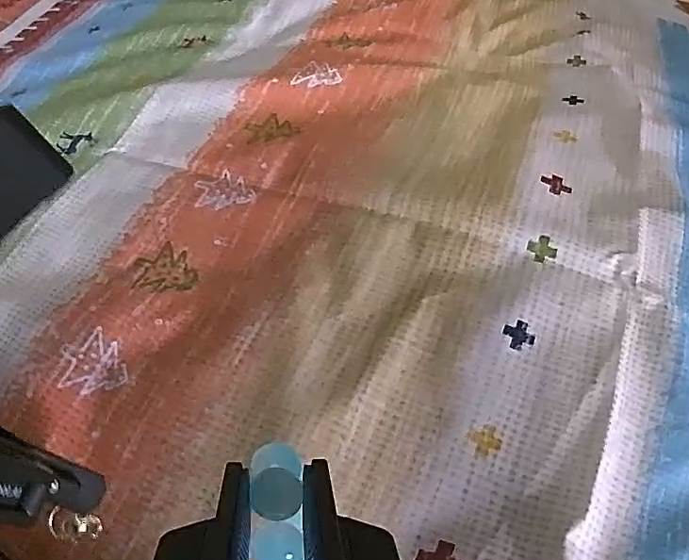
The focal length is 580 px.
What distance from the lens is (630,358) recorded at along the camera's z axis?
10.47 inches

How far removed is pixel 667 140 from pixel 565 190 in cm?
12.1

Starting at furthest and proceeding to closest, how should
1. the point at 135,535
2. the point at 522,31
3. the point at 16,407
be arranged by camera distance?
the point at 522,31 > the point at 16,407 > the point at 135,535

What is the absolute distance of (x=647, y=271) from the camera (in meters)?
0.295

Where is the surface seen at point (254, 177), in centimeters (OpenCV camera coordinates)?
(-5.6, -6.6, 36.2)

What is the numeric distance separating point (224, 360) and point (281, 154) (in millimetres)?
158

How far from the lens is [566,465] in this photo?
0.235 metres

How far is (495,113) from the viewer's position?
1.297ft

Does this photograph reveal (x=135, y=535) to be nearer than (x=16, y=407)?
Yes

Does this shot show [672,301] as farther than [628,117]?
No

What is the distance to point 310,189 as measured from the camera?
35.1 centimetres

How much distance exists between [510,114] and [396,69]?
0.100 metres

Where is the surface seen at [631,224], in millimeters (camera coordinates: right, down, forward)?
(171, -36, 315)

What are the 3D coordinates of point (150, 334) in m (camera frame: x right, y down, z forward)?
(-0.101, 0.027, 0.290)

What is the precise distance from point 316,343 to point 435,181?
13.3cm

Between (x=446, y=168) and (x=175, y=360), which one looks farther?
(x=446, y=168)

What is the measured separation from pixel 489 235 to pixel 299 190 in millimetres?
117

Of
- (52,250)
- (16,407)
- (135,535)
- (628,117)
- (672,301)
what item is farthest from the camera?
(628,117)

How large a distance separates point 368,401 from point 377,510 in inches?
2.02

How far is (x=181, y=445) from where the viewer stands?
248 mm

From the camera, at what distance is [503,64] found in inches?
17.39

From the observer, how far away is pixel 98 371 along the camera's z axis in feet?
0.901

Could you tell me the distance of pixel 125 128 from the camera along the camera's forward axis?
405mm
